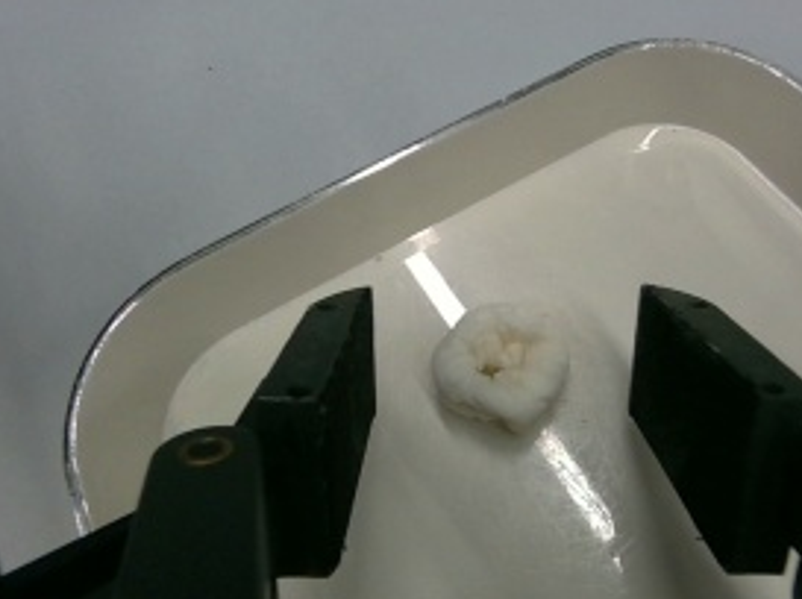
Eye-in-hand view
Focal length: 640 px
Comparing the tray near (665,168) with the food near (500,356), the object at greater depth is the tray.
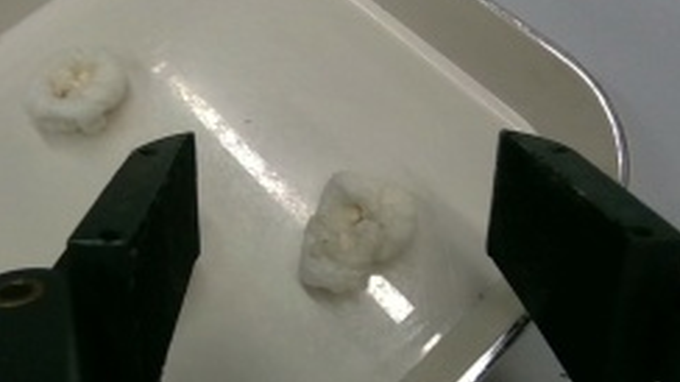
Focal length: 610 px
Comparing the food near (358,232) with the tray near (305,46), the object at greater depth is the tray.
